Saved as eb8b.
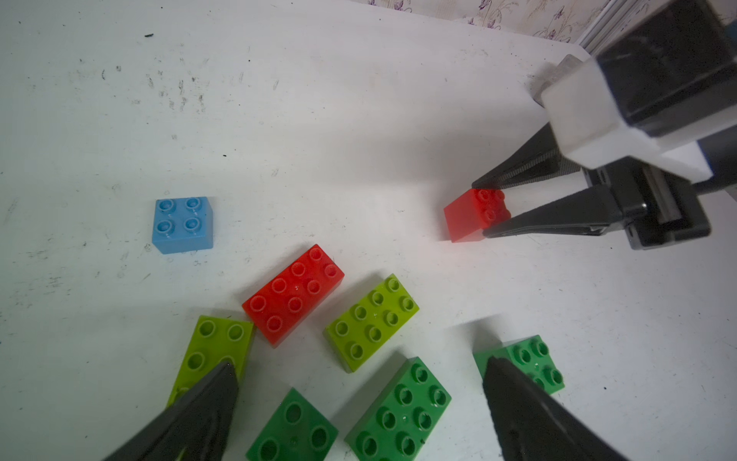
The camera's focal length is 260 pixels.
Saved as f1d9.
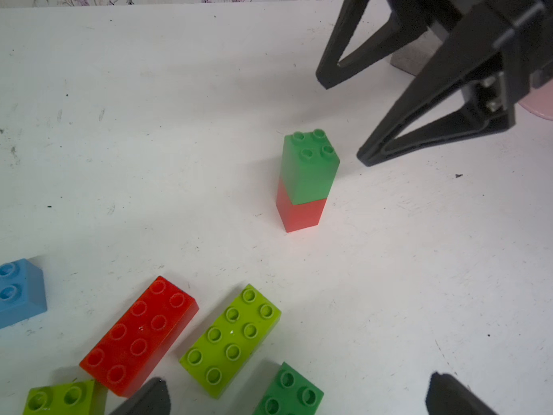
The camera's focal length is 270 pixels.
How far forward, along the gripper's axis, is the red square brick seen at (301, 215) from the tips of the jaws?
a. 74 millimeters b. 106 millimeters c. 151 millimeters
c

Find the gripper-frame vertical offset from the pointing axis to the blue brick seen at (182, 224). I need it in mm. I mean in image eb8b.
10 millimeters up.

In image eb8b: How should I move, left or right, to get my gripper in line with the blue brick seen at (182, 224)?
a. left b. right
a

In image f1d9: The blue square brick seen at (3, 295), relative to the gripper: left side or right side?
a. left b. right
a

